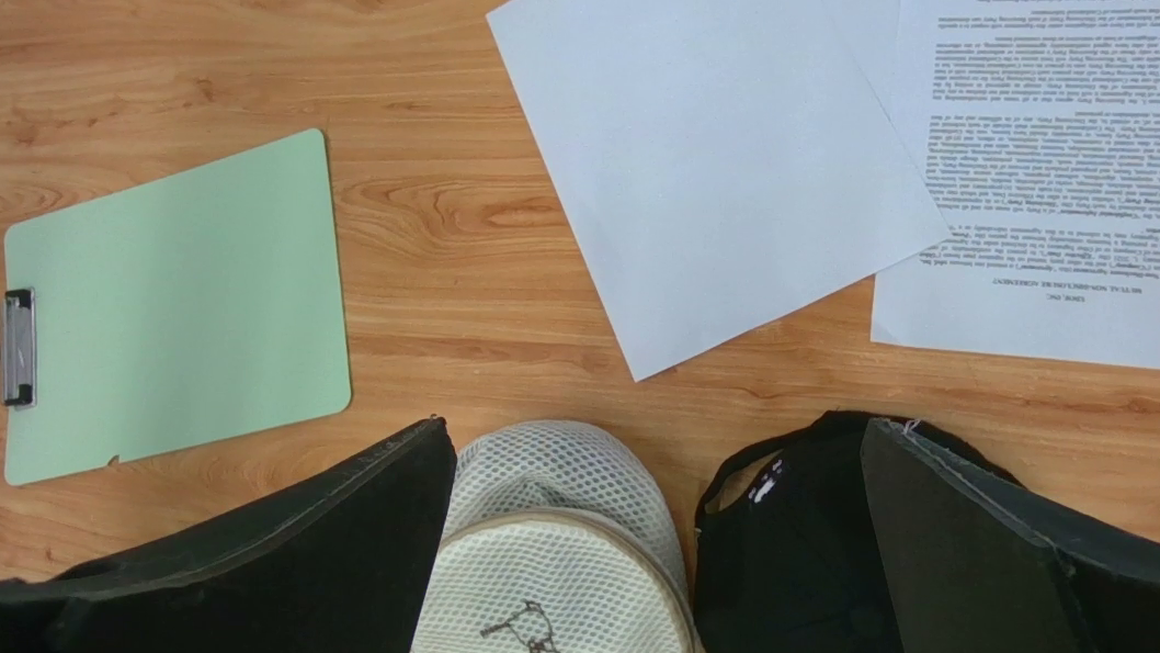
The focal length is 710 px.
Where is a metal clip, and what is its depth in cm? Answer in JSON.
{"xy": [15, 310], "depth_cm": 57.6}
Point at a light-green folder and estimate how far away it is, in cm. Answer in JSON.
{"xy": [171, 315], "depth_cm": 54.2}
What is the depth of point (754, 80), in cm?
46.2
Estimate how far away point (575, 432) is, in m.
0.405
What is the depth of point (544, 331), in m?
0.471
